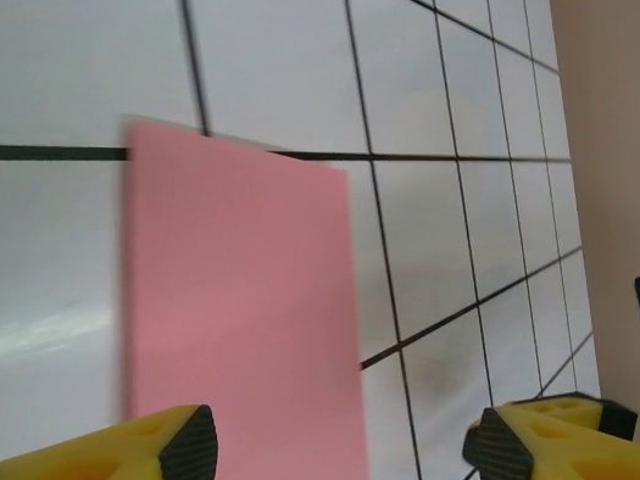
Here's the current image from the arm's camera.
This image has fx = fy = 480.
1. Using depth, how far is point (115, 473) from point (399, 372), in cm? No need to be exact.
20
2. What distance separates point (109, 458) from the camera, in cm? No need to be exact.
7
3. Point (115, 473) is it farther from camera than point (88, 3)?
No
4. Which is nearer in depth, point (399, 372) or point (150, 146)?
point (150, 146)
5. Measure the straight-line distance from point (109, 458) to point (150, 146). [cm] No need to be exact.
11
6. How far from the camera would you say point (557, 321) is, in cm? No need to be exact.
45
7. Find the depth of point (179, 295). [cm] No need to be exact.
16
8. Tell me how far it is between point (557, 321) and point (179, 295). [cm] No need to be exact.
41
